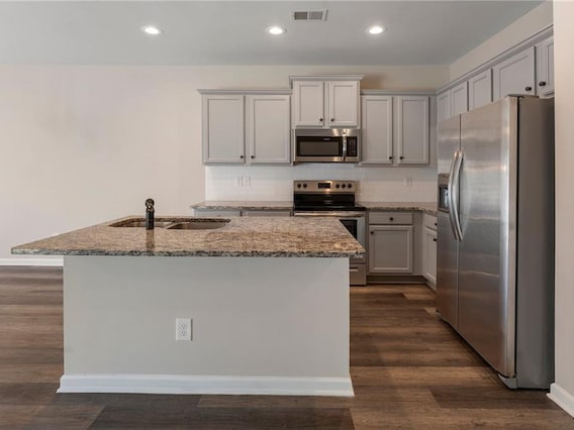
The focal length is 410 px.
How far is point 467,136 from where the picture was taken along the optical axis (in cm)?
277

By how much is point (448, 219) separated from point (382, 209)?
1.36 m

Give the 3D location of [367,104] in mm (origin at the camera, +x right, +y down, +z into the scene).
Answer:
(932, -1283, 4749)

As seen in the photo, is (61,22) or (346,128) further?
(346,128)

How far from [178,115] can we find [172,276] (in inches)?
135

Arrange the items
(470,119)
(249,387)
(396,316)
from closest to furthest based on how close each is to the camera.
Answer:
1. (249,387)
2. (470,119)
3. (396,316)

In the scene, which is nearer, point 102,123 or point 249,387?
point 249,387

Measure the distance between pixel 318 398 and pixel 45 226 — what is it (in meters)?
4.62

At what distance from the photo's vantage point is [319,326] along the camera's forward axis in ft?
7.37

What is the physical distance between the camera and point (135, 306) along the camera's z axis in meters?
2.26

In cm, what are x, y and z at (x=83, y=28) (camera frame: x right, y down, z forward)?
(-196, -179, 395)

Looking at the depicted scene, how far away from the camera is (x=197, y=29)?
391 centimetres

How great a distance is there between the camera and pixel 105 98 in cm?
521

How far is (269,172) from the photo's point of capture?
5.15 meters

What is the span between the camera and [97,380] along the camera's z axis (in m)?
2.29

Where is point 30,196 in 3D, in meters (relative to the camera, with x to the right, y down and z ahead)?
(-3.31, -0.24, 5.31)

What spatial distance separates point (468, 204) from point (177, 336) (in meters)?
2.01

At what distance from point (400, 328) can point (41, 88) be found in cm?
513

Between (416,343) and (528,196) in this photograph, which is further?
(416,343)

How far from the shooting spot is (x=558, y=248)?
2196 millimetres

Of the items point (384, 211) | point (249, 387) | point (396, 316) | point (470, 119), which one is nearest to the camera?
point (249, 387)

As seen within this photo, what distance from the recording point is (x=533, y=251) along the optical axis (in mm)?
2311

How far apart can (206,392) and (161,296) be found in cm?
58
